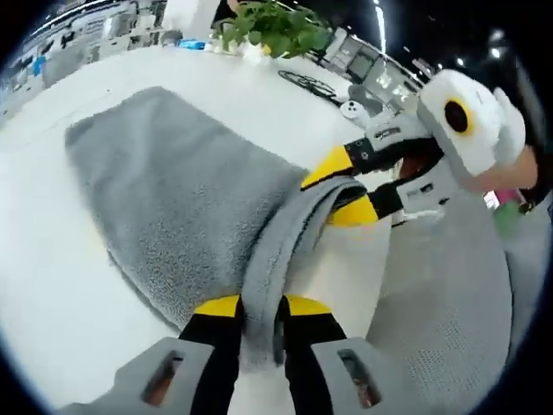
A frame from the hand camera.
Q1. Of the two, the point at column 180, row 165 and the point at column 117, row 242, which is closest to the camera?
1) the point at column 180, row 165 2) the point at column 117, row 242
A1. 2

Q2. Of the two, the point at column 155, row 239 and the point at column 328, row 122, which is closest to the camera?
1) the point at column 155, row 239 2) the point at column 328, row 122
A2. 1

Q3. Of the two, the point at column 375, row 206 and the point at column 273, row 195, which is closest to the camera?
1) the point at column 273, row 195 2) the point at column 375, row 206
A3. 2

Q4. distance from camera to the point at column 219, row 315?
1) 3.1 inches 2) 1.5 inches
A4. 1

